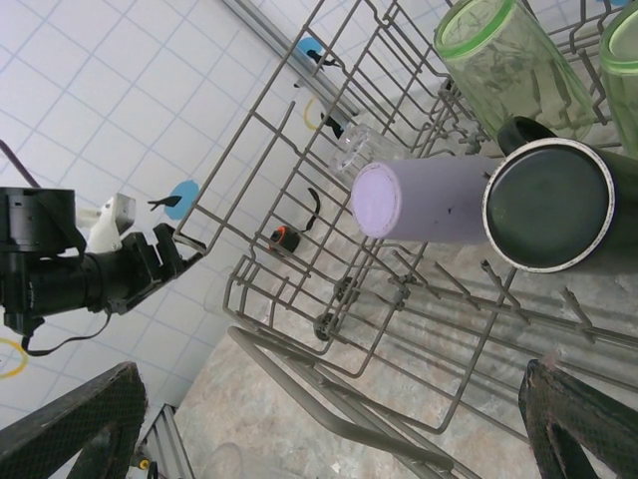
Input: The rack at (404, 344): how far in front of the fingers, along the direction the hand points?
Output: 25.1 centimeters
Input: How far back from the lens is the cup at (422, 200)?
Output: 29.5 centimeters
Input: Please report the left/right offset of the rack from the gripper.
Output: Right by 8.0 centimeters
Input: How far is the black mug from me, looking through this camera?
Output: 22.1 centimeters
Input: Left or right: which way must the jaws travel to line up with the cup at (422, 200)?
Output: Right
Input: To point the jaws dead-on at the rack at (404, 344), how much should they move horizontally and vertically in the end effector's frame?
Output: Right by 8.0 centimeters; down by 20.5 centimeters
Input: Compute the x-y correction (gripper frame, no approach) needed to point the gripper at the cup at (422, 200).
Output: Right by 7.0 centimeters; down by 2.9 centimeters
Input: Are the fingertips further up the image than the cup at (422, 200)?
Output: No
